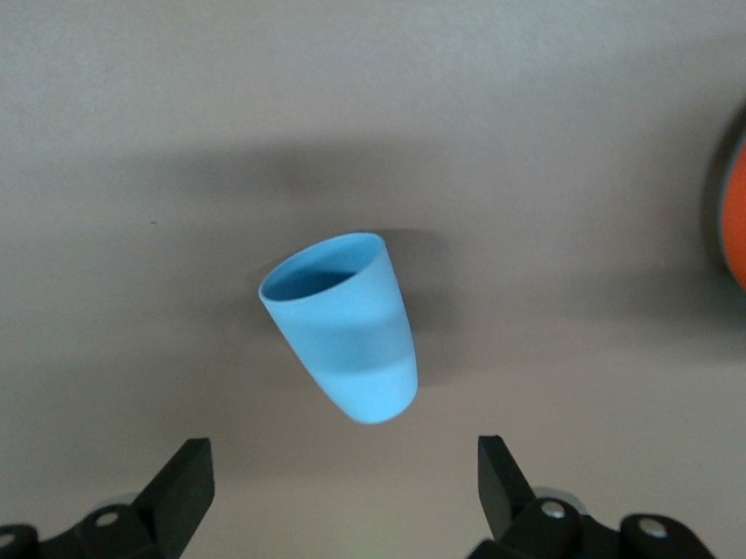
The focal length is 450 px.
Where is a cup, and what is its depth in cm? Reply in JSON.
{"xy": [332, 297], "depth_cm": 23.2}
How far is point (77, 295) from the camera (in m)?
0.31
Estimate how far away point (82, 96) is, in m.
0.26
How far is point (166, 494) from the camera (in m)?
0.12
